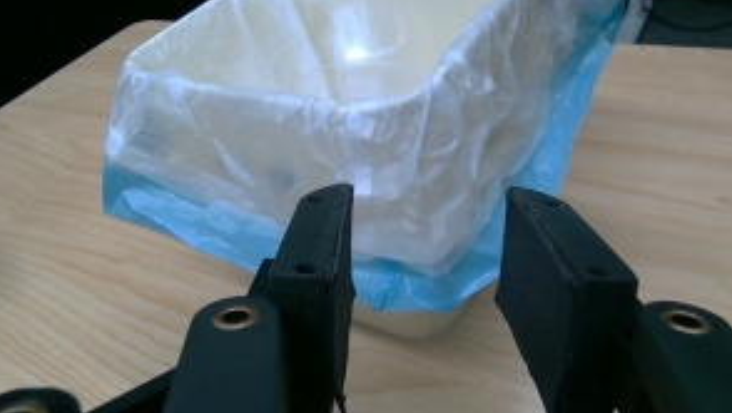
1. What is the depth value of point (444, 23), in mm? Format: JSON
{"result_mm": 298}
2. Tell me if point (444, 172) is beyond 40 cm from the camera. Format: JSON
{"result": false}
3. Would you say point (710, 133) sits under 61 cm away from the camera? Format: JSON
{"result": true}
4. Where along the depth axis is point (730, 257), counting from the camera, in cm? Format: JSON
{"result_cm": 26.9}
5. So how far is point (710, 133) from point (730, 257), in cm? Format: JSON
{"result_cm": 10.7}
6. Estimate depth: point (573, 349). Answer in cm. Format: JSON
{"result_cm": 7.4}
